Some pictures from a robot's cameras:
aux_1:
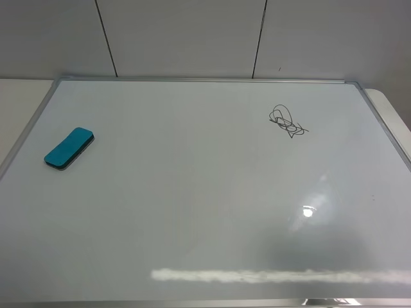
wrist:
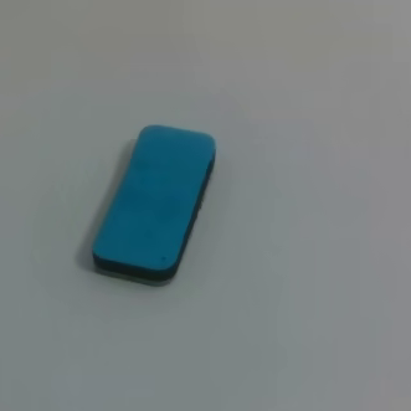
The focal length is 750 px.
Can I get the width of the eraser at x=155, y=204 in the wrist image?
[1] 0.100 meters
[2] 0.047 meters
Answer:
2
